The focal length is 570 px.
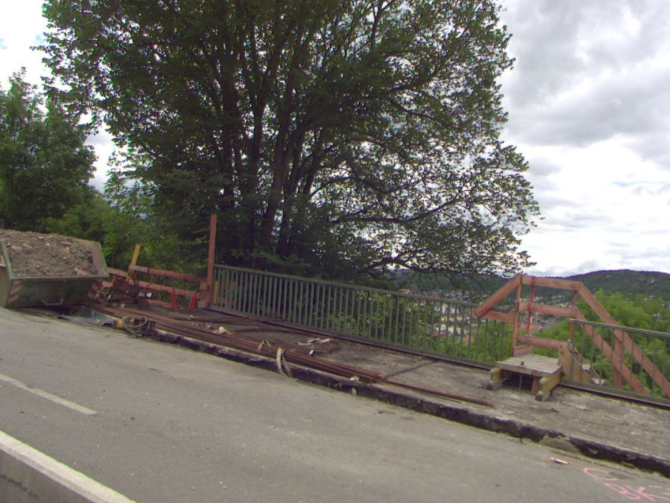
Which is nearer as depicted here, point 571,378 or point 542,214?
point 571,378

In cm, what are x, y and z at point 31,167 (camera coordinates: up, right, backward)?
(400, -1517, -2873)

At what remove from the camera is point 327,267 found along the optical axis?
49.3ft

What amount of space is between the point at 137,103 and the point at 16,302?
30.5 feet

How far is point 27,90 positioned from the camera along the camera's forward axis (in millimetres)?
26505

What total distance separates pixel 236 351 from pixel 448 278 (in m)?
9.40

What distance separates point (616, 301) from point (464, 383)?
23.4 meters

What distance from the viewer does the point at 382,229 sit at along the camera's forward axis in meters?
17.5

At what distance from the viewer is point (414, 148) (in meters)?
18.4

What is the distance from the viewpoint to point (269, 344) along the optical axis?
9.04 metres

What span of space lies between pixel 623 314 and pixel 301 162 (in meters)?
19.0

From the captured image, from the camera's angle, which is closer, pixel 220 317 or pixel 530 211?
pixel 220 317

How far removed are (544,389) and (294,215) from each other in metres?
8.57

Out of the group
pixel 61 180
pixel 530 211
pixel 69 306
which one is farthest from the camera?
pixel 61 180

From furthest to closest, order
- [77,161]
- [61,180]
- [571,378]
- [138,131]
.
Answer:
[77,161], [61,180], [138,131], [571,378]

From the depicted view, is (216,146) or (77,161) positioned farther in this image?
(77,161)

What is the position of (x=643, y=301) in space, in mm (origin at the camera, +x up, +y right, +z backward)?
(-2696, 17170, -31353)

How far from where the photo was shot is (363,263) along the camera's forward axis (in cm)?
1479

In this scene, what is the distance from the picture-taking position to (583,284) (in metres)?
9.60

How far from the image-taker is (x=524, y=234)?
1600 cm

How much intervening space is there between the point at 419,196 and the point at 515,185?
5495 millimetres

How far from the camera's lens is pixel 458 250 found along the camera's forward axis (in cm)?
1513

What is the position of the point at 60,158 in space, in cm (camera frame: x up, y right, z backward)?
(422, -1294, -2704)
